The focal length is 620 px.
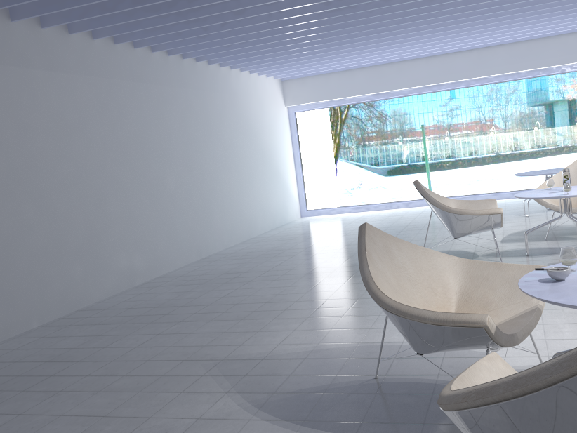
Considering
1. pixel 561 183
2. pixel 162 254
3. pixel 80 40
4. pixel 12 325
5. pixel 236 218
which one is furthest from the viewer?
pixel 236 218

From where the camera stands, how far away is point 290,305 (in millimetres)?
4682

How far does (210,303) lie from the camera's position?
16.7 feet

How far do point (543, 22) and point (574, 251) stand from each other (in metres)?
6.82

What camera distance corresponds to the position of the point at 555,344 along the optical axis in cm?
313

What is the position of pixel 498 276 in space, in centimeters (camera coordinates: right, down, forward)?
(99, 29, 292)

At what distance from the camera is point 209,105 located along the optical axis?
828 centimetres

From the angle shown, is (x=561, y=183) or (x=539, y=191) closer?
(x=539, y=191)

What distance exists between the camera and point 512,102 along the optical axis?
1142 cm

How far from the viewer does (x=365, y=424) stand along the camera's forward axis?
2492 mm

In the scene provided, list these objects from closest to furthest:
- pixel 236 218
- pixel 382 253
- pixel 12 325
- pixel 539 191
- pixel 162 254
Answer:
pixel 382 253
pixel 12 325
pixel 539 191
pixel 162 254
pixel 236 218

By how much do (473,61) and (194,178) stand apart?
16.6 feet

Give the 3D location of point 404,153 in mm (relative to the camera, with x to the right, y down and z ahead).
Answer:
(2286, -1242, 12203)

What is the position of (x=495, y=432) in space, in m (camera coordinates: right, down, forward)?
(0.42, 0.44, 1.24)

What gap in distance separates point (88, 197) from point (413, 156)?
773 centimetres

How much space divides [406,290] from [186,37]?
4590mm

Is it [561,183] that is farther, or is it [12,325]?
[561,183]

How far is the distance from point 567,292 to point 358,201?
10578 millimetres

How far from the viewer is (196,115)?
311 inches

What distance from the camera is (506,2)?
6712mm

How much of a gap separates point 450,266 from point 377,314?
46.9 inches

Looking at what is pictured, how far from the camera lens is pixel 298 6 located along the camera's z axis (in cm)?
572

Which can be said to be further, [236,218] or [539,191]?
[236,218]
